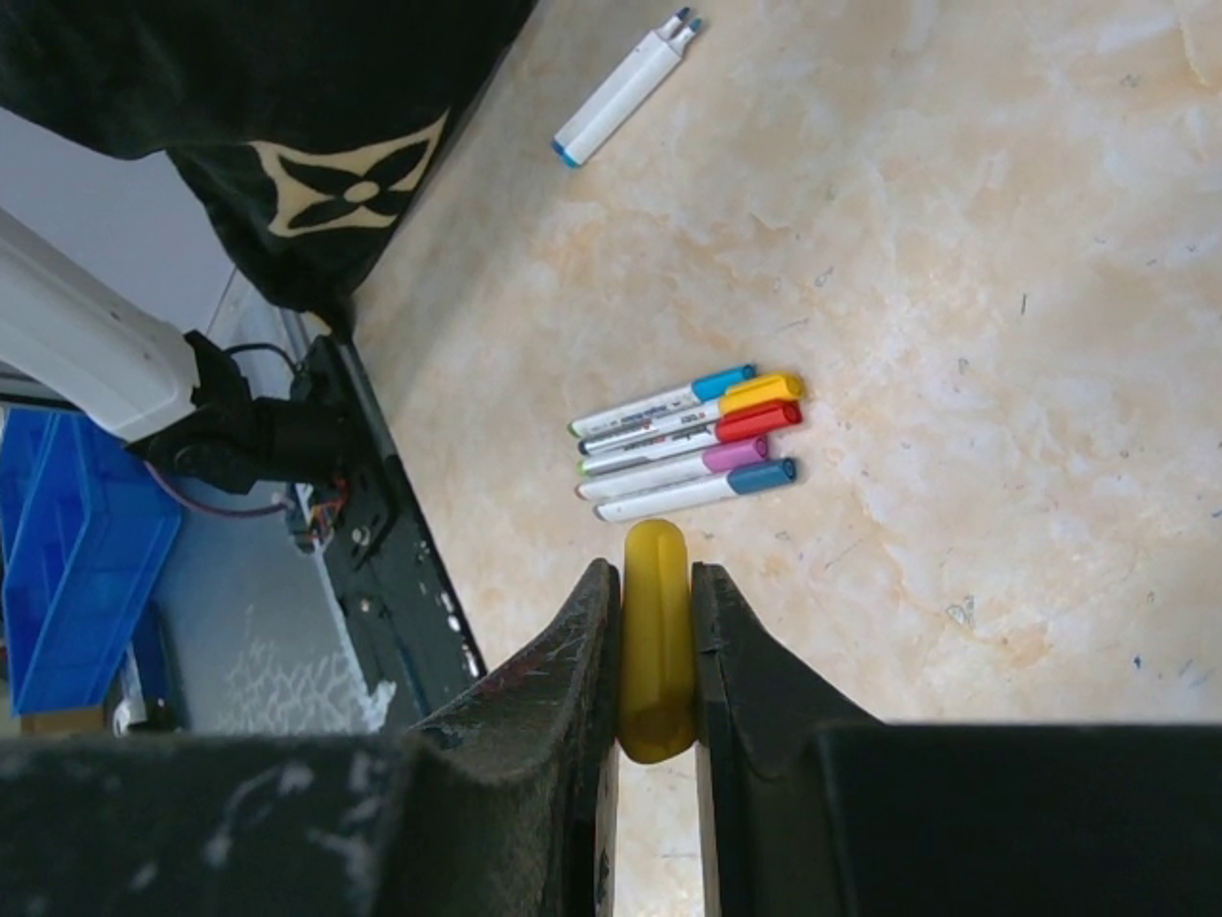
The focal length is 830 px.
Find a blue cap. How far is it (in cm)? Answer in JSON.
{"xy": [764, 476], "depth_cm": 36.7}
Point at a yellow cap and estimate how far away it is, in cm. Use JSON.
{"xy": [776, 386], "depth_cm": 36.5}
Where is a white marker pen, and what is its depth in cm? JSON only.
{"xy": [652, 62], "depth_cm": 43.4}
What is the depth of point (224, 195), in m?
0.608
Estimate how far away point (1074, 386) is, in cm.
29.3
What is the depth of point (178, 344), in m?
0.507
